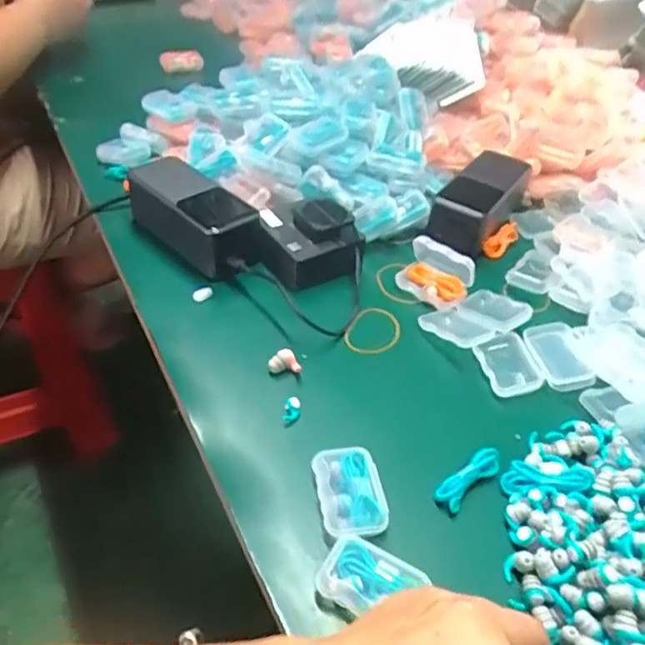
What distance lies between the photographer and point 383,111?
63.1cm

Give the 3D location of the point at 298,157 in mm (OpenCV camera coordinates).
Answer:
(-21, -148, 561)

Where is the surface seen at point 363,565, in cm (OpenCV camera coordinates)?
(2.2, 12.7, 32.6)

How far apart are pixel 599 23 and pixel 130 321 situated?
930mm

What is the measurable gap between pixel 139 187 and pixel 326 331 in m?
0.224

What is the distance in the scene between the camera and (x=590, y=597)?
0.998ft

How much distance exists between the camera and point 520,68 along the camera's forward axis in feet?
2.441

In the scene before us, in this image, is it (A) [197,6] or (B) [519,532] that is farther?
(A) [197,6]

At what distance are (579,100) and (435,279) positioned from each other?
34.0cm

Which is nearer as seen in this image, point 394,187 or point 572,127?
point 394,187

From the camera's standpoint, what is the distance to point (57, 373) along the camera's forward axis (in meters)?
1.256

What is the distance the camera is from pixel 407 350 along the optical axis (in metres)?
0.465

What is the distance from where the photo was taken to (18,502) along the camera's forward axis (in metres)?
1.149

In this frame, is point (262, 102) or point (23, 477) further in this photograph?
point (23, 477)

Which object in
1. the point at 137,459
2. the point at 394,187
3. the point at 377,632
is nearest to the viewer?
the point at 377,632

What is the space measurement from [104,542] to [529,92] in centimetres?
91.9

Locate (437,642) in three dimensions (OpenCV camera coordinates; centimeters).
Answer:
(4.6, 12.6, 24.6)

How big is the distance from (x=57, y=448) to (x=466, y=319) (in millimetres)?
1009

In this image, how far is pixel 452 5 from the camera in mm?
879

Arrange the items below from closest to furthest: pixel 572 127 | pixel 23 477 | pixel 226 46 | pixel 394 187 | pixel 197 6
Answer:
pixel 394 187, pixel 572 127, pixel 226 46, pixel 197 6, pixel 23 477

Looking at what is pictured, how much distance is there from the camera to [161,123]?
0.636 meters

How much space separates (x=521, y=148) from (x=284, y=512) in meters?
0.466

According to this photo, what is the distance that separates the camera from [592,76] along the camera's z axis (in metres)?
0.706
